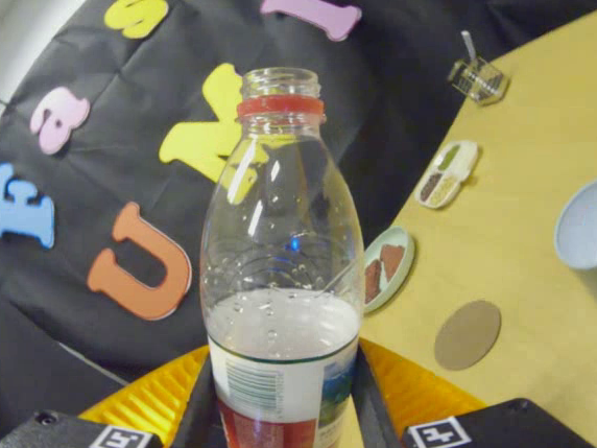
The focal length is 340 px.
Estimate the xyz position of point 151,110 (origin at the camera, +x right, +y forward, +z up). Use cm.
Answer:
(-41.2, 83.4, 36.6)

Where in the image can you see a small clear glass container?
(478,78)

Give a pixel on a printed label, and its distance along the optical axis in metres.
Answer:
[283,399], 0.101 metres

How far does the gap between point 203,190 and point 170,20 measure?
0.627 meters

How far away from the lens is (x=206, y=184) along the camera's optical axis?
0.861 m

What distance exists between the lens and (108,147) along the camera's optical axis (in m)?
0.829

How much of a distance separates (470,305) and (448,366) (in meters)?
0.083

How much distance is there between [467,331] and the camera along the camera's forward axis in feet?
1.019

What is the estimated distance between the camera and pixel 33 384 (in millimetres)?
585

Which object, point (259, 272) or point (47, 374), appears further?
point (47, 374)

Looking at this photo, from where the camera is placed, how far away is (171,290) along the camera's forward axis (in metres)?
0.848

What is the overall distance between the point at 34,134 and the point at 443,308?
120.9 centimetres

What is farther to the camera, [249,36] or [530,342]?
[249,36]

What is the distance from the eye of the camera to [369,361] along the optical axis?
117mm

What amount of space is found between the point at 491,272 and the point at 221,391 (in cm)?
33.9

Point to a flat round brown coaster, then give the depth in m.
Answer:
(468, 334), 0.305 m

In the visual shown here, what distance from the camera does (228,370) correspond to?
0.347ft

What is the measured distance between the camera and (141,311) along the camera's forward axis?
2.749 feet

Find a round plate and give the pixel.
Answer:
(387, 266)

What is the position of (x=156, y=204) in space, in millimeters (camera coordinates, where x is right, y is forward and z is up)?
(-384, 851, 58)

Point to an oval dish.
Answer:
(448, 174)

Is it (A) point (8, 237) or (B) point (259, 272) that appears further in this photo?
(A) point (8, 237)
